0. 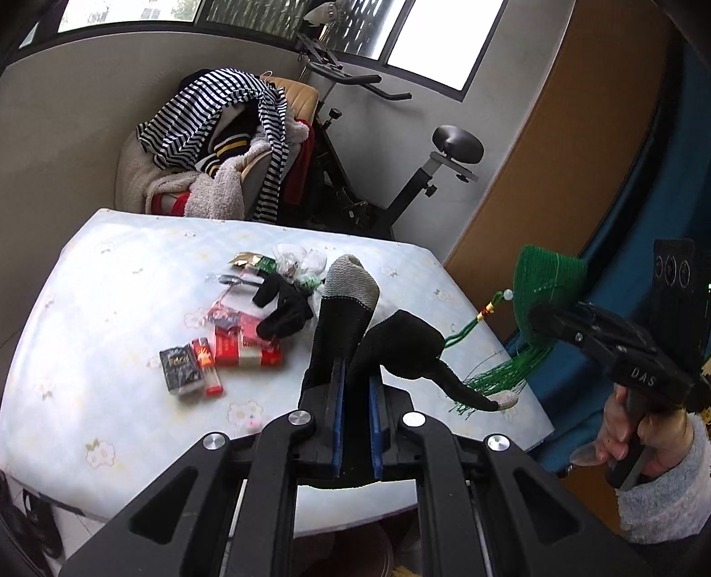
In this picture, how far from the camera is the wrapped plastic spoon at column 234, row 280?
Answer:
393 mm
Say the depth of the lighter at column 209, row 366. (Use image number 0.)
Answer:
304 mm
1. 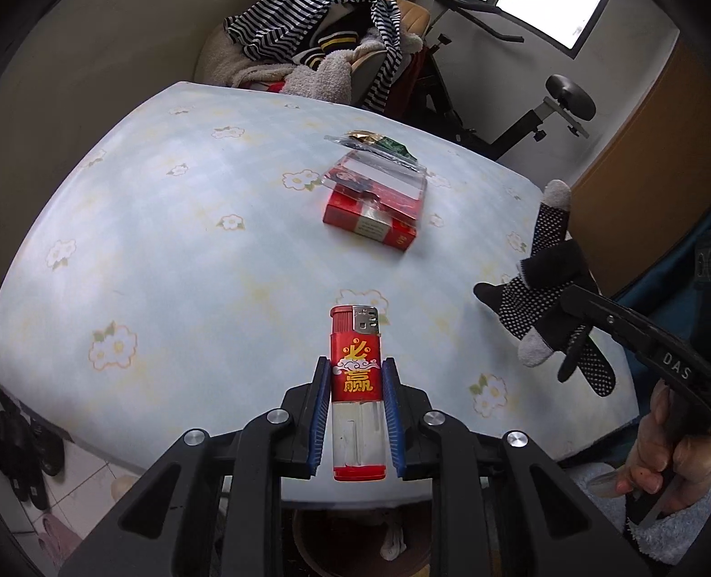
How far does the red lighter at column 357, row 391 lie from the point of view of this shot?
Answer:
110 mm
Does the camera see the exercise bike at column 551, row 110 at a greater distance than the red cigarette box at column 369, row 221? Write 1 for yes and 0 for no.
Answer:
1
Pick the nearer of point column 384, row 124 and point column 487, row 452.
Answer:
point column 487, row 452
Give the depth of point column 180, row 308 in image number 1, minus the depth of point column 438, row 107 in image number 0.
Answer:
-843 mm
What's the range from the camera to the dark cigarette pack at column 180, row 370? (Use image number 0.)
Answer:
272 mm
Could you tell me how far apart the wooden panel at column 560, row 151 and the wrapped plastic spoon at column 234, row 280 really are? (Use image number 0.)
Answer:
760 mm
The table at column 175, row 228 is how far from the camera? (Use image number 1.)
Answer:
205 mm
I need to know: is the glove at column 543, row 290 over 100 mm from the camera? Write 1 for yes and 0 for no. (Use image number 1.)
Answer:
1
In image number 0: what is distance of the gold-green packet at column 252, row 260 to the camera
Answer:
465 mm
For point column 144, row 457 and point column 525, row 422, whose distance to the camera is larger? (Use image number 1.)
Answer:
point column 525, row 422
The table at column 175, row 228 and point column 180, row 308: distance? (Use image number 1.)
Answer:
82 mm
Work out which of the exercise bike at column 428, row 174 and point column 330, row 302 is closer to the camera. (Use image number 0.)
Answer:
point column 330, row 302
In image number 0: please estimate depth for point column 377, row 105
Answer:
1132 mm
